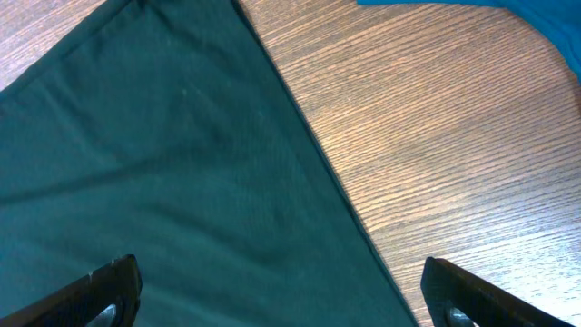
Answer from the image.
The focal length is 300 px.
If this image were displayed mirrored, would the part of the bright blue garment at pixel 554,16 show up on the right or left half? left
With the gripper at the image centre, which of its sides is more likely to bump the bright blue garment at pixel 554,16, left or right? right
